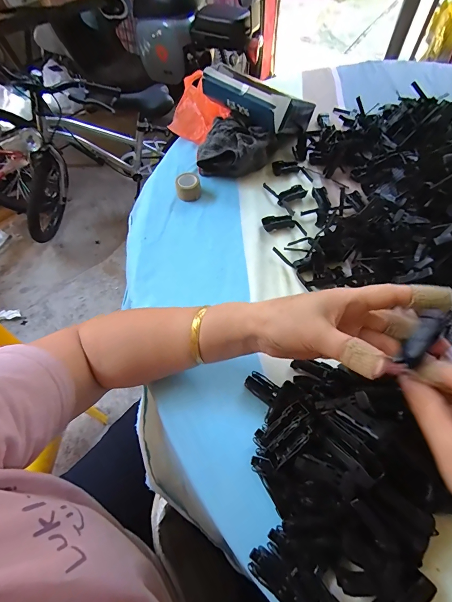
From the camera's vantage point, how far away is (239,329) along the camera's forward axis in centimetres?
26.9

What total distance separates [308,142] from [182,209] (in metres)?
0.285

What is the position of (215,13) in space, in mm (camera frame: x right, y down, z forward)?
(-50, -1433, 1603)

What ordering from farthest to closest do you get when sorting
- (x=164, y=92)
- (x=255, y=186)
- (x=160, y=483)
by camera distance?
(x=164, y=92), (x=255, y=186), (x=160, y=483)

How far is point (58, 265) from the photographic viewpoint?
1554 millimetres

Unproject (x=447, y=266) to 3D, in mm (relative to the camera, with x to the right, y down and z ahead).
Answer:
(261, -41, 379)

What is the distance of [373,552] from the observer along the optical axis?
0.244 m

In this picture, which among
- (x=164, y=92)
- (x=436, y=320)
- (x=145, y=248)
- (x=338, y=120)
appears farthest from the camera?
(x=164, y=92)

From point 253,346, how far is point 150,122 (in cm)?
144.4

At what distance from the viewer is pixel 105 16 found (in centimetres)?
211.6

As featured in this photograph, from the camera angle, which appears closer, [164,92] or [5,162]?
[164,92]

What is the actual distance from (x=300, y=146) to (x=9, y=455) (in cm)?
58.4

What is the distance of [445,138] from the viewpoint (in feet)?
1.560

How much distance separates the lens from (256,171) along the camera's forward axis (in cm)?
54.2

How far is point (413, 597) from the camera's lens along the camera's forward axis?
0.243m

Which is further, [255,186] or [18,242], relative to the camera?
[18,242]

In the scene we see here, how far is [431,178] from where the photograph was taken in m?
0.455

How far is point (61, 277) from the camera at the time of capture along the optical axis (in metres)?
1.477

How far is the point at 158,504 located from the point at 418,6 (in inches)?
108.64

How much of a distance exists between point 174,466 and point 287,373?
0.519 feet

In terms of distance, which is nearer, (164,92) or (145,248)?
(145,248)

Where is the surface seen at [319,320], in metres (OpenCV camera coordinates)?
(0.069, 0.015, 0.238)

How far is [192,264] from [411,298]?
277 millimetres
